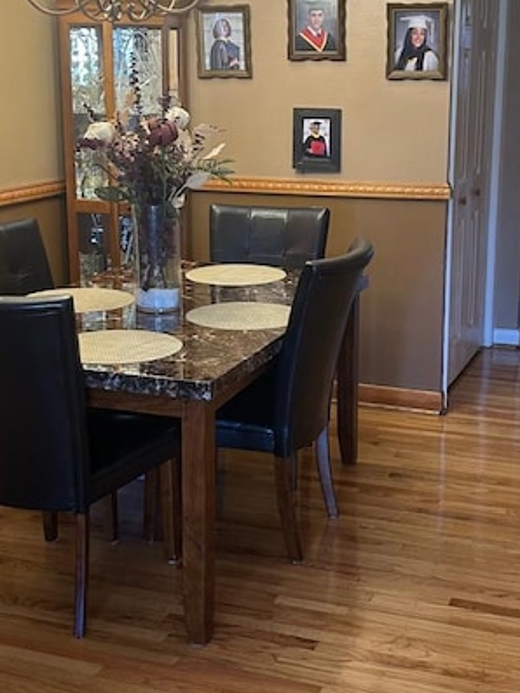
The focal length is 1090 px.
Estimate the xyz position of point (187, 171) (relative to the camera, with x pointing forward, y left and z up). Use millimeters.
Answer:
(3132, 206, 499)

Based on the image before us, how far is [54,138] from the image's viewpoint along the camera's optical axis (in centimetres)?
483

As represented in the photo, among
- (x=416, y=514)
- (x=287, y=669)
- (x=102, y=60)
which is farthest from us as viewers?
(x=102, y=60)

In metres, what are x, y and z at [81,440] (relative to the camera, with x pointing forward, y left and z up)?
(2.67, 0.43, -0.23)

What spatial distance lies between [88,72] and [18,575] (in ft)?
7.81

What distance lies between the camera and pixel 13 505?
9.26 ft

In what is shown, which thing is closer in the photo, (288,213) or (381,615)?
(381,615)

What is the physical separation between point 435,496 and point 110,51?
2335 mm

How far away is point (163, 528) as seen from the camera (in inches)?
134

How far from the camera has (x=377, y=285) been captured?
185 inches

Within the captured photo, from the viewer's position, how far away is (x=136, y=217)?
3.24 metres

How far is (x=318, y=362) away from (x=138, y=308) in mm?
608

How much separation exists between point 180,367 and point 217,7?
2.45 meters

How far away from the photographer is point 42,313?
250 centimetres

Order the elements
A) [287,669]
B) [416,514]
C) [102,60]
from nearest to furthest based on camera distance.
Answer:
[287,669] → [416,514] → [102,60]

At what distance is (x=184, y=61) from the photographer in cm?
477

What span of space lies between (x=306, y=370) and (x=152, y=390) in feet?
1.83

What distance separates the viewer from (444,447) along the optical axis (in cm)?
423

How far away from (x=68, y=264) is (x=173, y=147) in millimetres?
1996

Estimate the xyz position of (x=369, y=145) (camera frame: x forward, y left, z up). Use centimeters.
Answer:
(454, -46, 84)

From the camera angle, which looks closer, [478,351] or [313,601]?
[313,601]

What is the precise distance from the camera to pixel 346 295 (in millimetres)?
3147

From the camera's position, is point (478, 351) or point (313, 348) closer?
point (313, 348)
